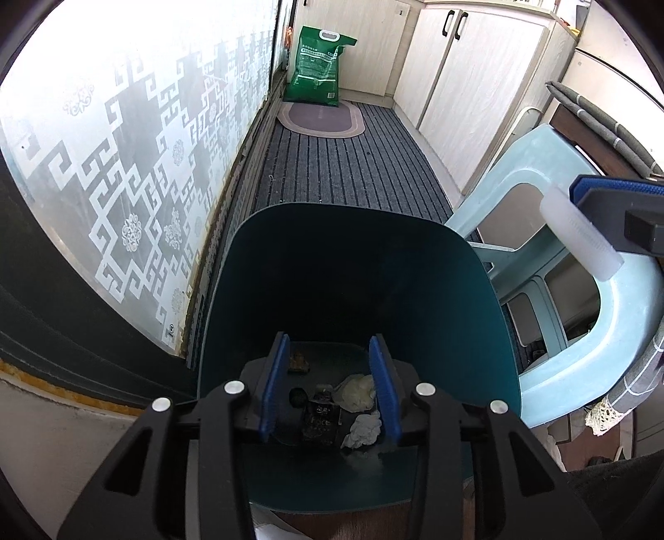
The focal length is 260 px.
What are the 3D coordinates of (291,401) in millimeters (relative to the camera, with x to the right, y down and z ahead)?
(-59, 197, 360)

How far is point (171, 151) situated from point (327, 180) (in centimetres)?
54.1

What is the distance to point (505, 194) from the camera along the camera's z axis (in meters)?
0.215

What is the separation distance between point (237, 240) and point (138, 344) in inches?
4.53

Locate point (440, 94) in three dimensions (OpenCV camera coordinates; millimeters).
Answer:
(408, -662, 699)

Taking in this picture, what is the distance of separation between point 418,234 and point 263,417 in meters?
0.216

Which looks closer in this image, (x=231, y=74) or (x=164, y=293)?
(x=164, y=293)

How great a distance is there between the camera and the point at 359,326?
15.04 inches

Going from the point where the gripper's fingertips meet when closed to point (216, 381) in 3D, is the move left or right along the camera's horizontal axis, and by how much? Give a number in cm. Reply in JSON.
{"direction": "left", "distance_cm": 7.0}

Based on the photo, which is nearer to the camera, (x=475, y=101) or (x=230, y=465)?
(x=230, y=465)

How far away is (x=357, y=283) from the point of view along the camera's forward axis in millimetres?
297

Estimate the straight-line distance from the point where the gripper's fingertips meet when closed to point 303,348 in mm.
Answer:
302

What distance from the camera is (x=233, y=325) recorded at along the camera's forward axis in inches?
7.20

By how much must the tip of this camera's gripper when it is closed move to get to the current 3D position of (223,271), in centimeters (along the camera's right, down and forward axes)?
(-6.9, -3.7, 2.6)

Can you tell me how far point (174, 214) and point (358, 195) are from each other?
535 mm

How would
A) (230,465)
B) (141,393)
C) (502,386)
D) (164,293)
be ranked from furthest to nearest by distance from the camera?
(164,293), (502,386), (141,393), (230,465)

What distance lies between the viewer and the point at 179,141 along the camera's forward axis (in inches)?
8.03

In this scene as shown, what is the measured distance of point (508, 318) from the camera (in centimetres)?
53.4

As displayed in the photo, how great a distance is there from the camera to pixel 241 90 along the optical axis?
0.392 meters

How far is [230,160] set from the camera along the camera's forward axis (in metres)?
0.430

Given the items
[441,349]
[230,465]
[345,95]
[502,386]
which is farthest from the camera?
[345,95]

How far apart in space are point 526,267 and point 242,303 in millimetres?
555

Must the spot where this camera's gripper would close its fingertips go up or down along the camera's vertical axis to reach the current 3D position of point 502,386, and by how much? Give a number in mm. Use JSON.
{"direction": "down", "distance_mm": 56}

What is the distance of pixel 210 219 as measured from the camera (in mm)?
354

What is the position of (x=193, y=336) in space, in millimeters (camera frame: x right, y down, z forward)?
(-172, 78, 284)

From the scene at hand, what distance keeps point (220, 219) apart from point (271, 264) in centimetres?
21.4
